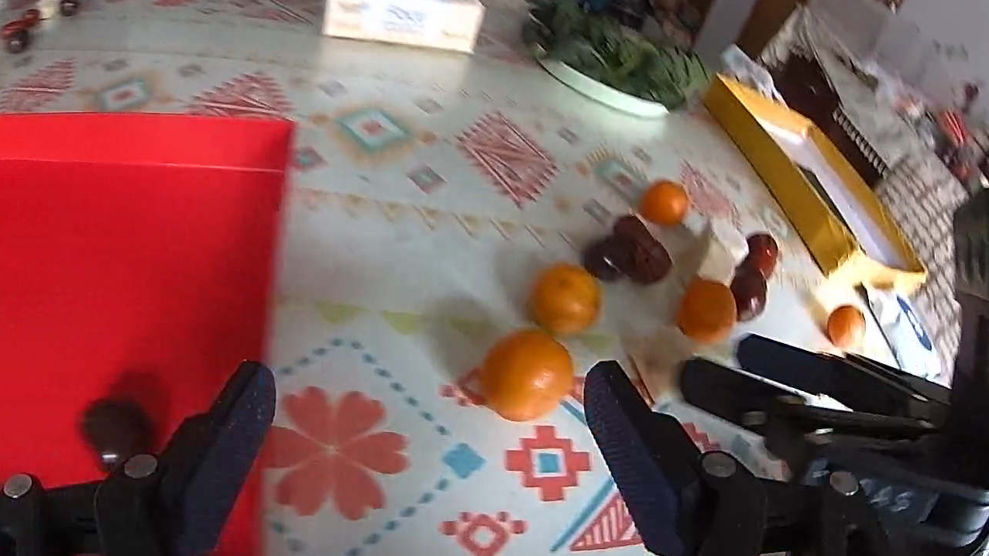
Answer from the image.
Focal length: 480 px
Input: If someone blew on the red tray @ (60, 262) from the side facing away from the middle of the photo, which way would it drift in the image, left or right?
Output: right
Input: Should the camera pan right to bring the dark fruit @ (748, 287) to the centre of the shot?
Output: yes
